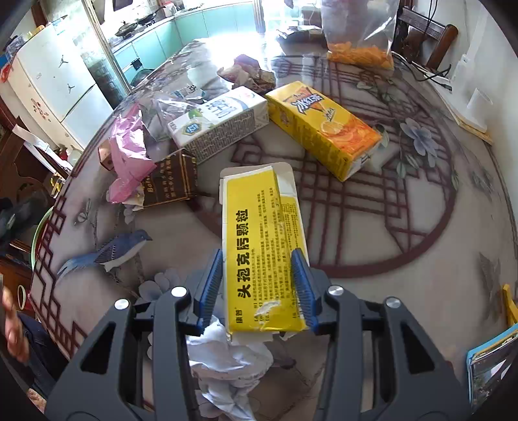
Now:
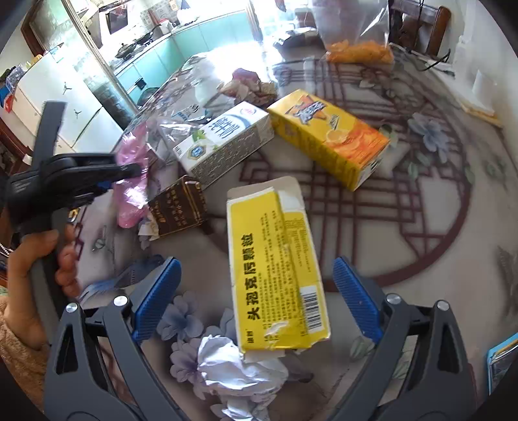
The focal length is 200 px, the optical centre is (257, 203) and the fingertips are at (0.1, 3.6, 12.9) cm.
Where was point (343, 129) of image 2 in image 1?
[339, 122]
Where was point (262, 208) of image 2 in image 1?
[260, 185]
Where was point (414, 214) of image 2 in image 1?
[400, 210]
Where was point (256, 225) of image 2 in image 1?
[253, 201]
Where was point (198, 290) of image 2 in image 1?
[180, 267]
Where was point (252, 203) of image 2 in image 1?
[249, 179]
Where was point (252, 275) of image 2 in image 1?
[245, 251]
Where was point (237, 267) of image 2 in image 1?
[229, 243]
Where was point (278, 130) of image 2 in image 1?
[273, 117]
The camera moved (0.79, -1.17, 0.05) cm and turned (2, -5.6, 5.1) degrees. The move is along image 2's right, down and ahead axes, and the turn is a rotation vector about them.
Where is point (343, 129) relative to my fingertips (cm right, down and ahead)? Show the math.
In image 1: (339, 122)
Lens distortion: too large to triangulate
Depth by eye ≈ 17.1 cm
Right of the camera ≈ 8.3 cm
Down from the camera ≈ -7.1 cm
Offset = (right, down, depth) - fingertips = (8.3, -7.1, 17.1) - (0.1, 3.6, 12.9) = (8.2, -10.7, 4.2) cm
Between the fingers? no
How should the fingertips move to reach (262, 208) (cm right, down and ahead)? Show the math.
In image 1: (260, 185)
Lens distortion: small
With the camera's turn undone = (260, 185) rotated by (-2, 5.6, -5.1) degrees = (278, 191)
Shift in y = 191 - 208 = -17 px
Pixels from centre = 191 - 203 = -12 px
Depth = (focal length * move down - pixels from centre * move ahead) / shift = (200 * (-1.17) - (-12) * 0.05) / (-17) = (-234 - (-0.6)) / (-17) = -233.4 / (-17) = 13.7 cm
Right of the camera = (x - centre x) * depth / focal length = (262 - 257) * 13.7 / 200 = 0.3 cm
Down from the camera = (y - centre y) * depth / focal length = (208 - 203) * 13.7 / 200 = 0.3 cm
Offset = (right, down, depth) - fingertips = (0.3, 0.3, 13.7) - (0.1, 3.6, 12.9) = (0.2, -3.3, 0.8) cm
Between the fingers? no
